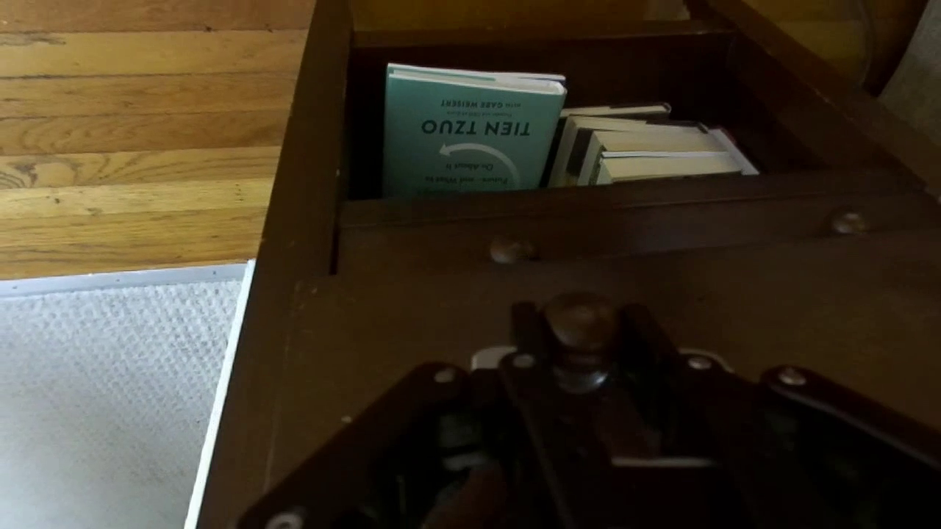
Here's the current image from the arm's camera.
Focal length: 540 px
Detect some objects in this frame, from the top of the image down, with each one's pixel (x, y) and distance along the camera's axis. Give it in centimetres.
1. teal book: [447, 131]; 50.0 cm
2. dark wooden drawer cabinet: [828, 258]; 20.8 cm
3. white textured rug: [106, 394]; 106.3 cm

